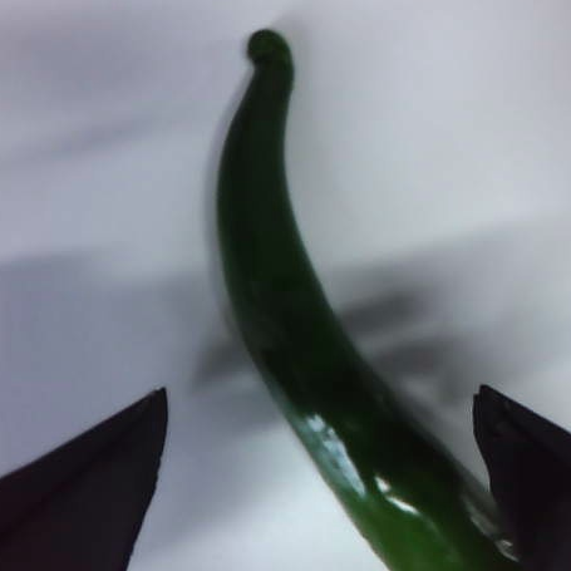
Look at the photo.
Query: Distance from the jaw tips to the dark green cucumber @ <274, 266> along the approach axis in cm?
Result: 1.1
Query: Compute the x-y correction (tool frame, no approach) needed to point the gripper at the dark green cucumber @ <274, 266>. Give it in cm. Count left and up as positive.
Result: (1.1, 3.1)
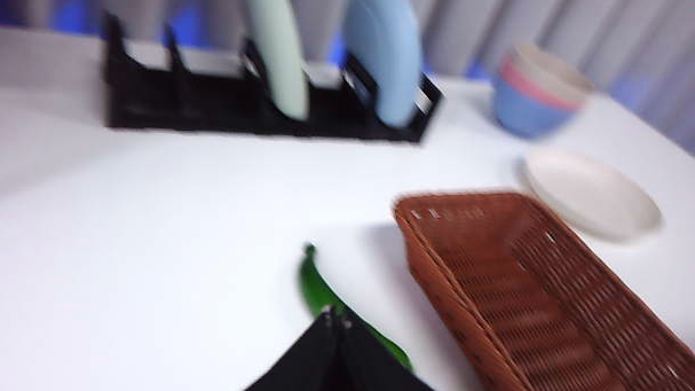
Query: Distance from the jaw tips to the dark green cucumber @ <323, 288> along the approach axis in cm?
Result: 26.5
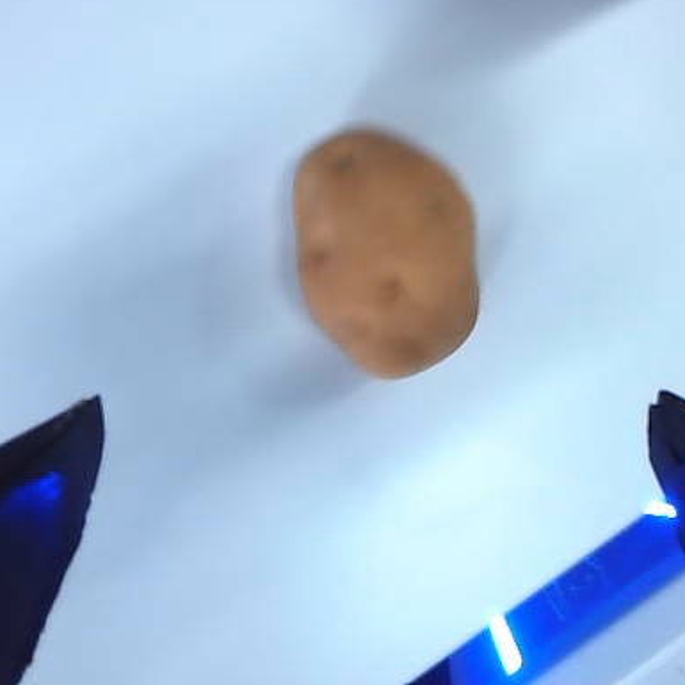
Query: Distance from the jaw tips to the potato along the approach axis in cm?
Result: 12.9
